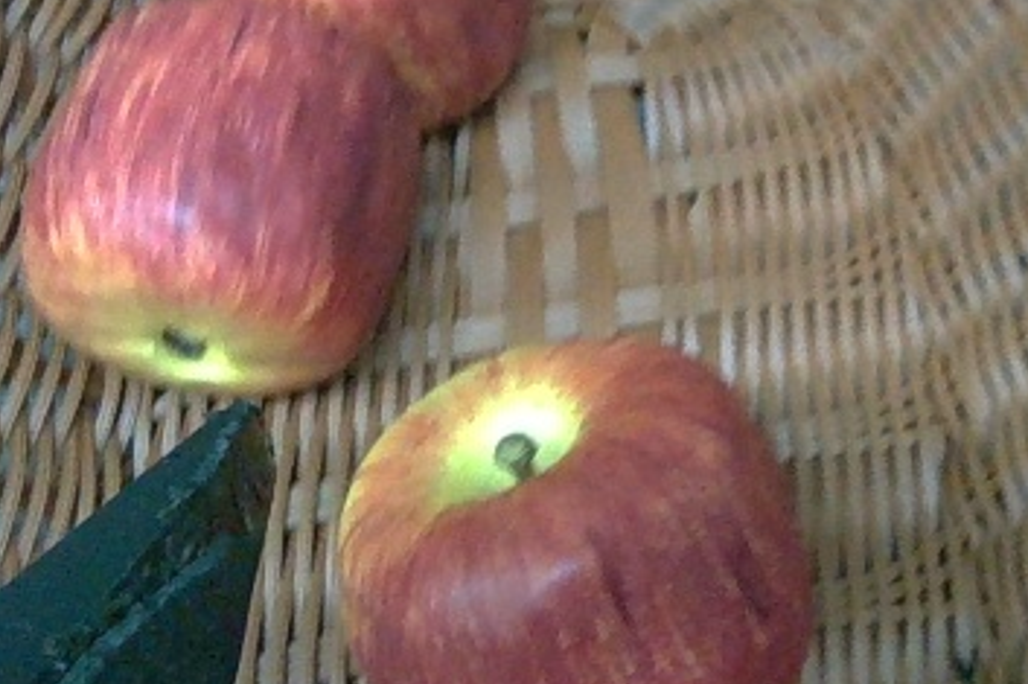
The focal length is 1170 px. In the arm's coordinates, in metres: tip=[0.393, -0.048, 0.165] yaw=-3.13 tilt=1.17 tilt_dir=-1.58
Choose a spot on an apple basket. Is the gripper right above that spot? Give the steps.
Apple basket: at (834, 132)
Going straight down, the gripper lands at: (678, 599)
Error right in the image ~ 0.045 m
Error up in the image ~ 0.129 m
Image right, in the arm's axes = (cos(yaw), sin(yaw)) = (cos(-3.13), sin(-3.13)) = (-1.000, -0.012)
Image up, in the arm's axes = (-sin(yaw), cos(yaw)) = (0.012, -1.000)
Move = error right * image right + error up * image up = 0.045 * (-1.000, -0.012) + 0.129 * (0.012, -1.000) = (-0.043, -0.130) m
New position = tip + move = (0.393, -0.048) + (-0.043, -0.130) = (0.350, -0.178) m
Distance to move = sqrt((-0.043)**2 + (-0.130)**2) = 0.137 m
Lined up (within 0.02 m)? 0.137 >= 0.02, so no
